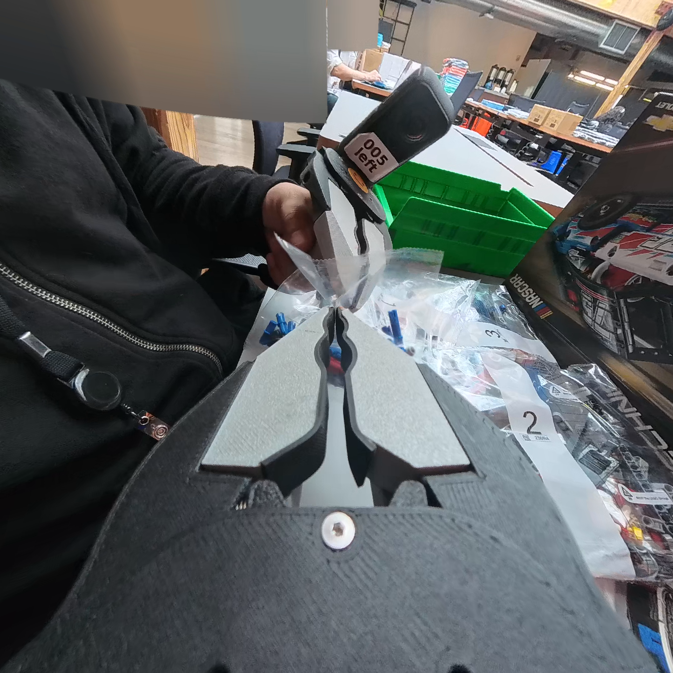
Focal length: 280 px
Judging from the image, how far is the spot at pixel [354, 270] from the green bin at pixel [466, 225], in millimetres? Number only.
360

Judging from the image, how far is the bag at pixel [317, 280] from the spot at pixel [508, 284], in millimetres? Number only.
433

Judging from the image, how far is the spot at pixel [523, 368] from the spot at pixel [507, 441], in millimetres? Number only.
275

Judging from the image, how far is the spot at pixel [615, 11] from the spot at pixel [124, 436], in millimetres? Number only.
8503

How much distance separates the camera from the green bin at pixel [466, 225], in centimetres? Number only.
43.3

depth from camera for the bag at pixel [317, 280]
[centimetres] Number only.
15.0

